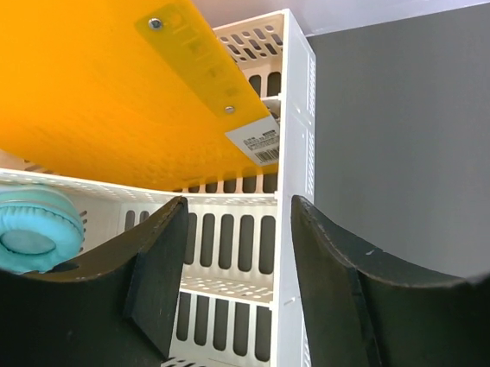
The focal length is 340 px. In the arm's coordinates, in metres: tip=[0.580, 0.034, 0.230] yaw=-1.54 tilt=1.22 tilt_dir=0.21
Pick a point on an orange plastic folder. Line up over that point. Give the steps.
Orange plastic folder: pixel (94, 73)
Going straight down, the gripper lands at: (332, 237)
Gap right in the picture ≈ -0.113 m
Gap up in the picture ≈ 0.101 m
Picture right, in the arm's axes = (cos(yaw), sin(yaw)) = (cos(-1.54), sin(-1.54)) = (0.031, -1.000)
Picture up, in the arm's axes = (-sin(yaw), cos(yaw)) = (1.000, 0.031)
Move = gap right × picture right + gap up × picture up = -0.113 × (0.031, -1.000) + 0.101 × (1.000, 0.031) = (0.097, 0.116) m
New position = tip + move = (0.580, 0.034) + (0.097, 0.116) = (0.677, 0.150) m
Distance to move = √(0.097² + 0.116²) = 0.151 m
Lined up to begin with (within 0.02 m)? 0.151 ≥ 0.02, so no
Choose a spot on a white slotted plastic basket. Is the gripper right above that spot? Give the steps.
White slotted plastic basket: pixel (238, 311)
Going straight down, the gripper lands at: (332, 237)
Gap right in the picture ≈ -0.100 m
Gap up in the picture ≈ -0.069 m
Picture right, in the arm's axes = (cos(yaw), sin(yaw)) = (cos(-1.54), sin(-1.54)) = (0.031, -1.000)
Picture up, in the arm's axes = (-sin(yaw), cos(yaw)) = (1.000, 0.031)
Move = gap right × picture right + gap up × picture up = -0.100 × (0.031, -1.000) + (-0.069) × (1.000, 0.031) = (-0.072, 0.098) m
New position = tip + move = (0.580, 0.034) + (-0.072, 0.098) = (0.508, 0.132) m
Distance to move = √((-0.072)² + 0.098²) = 0.122 m
Lined up (within 0.02 m)? 0.122 ≥ 0.02, so no
